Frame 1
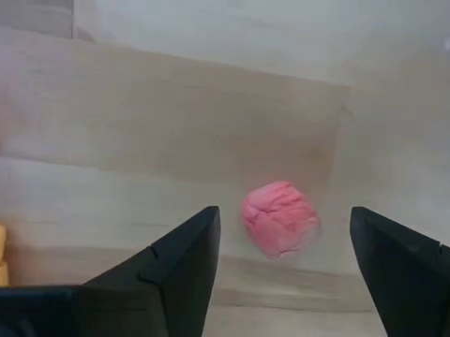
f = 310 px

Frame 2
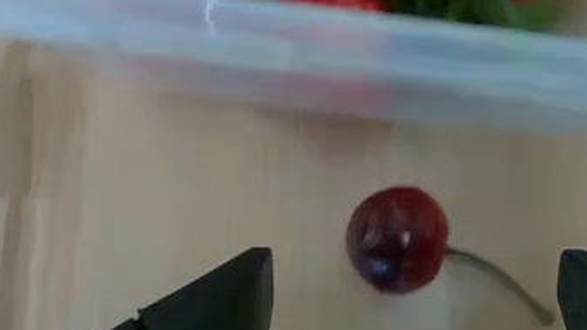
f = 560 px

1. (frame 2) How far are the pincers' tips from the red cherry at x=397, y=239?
approximately 11 mm
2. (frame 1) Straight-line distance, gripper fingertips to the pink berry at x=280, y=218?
approximately 16 mm
